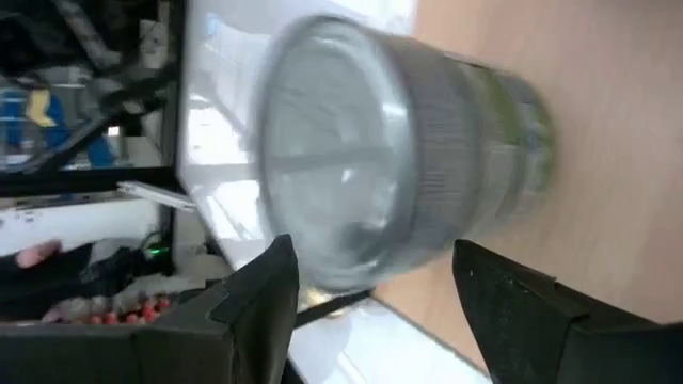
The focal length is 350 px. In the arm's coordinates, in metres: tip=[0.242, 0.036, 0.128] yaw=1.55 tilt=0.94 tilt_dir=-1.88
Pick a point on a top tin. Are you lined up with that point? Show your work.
Top tin: at (396, 160)
Spot straight below the gripper: (508, 221)
Error right in the picture ≈ 0.015 m (measured parallel to the ground, though from here the point appears left of the landing spot)
Error up in the picture ≈ 0.029 m
Picture right, in the arm's axes = (cos(yaw), sin(yaw)) = (cos(1.55), sin(1.55)) = (0.021, 1.000)
Picture up, in the arm's axes = (-sin(yaw), cos(yaw)) = (-1.000, 0.021)
Move = error right * picture right + error up * picture up = 0.015 * (0.021, 1.000) + 0.029 * (-1.000, 0.021) = (-0.029, 0.016) m
Goal = tip + move = (0.242, 0.036) + (-0.029, 0.016) = (0.213, 0.052) m
Length of the move = sqrt((-0.029)^2 + 0.016^2) = 0.033 m
Lined up (within 0.02 m)? 0.033 >= 0.02, so no
